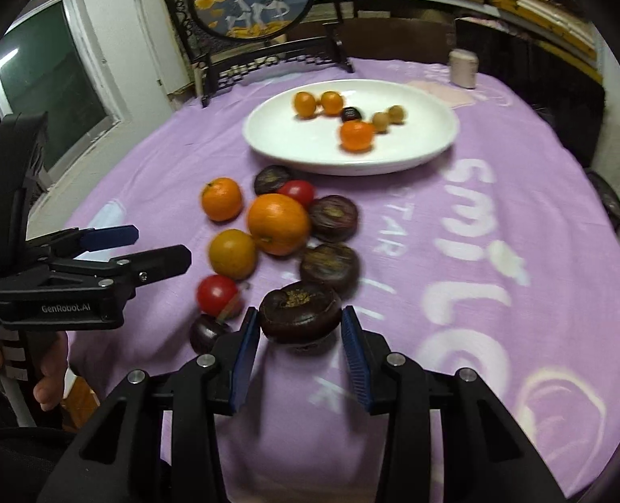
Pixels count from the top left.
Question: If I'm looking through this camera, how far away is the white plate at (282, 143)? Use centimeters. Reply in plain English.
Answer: The camera is 27.5 cm from the white plate at (282, 143).

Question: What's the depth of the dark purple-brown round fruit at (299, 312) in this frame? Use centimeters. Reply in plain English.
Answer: Close to 11.0 cm.

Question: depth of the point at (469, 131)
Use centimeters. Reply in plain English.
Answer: The depth is 25.4 cm.

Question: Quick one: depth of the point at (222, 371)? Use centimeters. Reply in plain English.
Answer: Its depth is about 7.2 cm.

